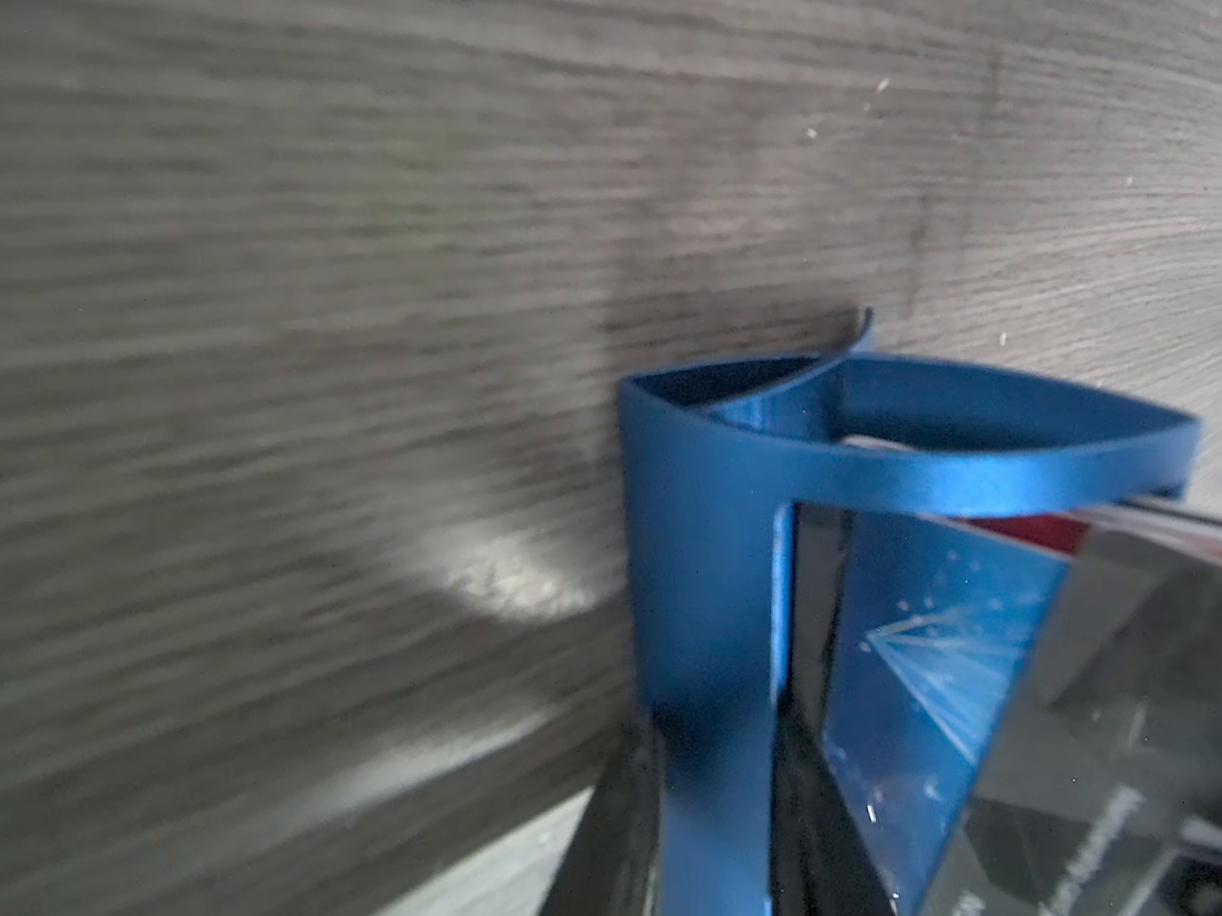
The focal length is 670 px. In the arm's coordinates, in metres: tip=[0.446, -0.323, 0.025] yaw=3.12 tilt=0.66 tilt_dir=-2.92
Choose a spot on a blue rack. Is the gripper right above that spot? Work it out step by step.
Blue rack: at (692, 532)
Spot straight below the gripper: (694, 772)
Offset right in the image ≈ -0.005 m
Offset up in the image ≈ 0.039 m
Image right, in the arm's axes = (cos(yaw), sin(yaw)) = (cos(3.12), sin(3.12)) = (-1.000, 0.022)
Image up, in the arm's axes = (-sin(yaw), cos(yaw)) = (-0.022, -1.000)
Move = offset right * image right + offset up * image up = -0.005 * (-1.000, 0.022) + 0.039 * (-0.022, -1.000) = (0.004, -0.039) m
Goal = tip + move = (0.446, -0.323) + (0.004, -0.039) = (0.450, -0.362) m
Distance to move = sqrt(0.004^2 + (-0.039)^2) = 0.039 m
Lined up (within 0.02 m)? 0.039 >= 0.02, so no
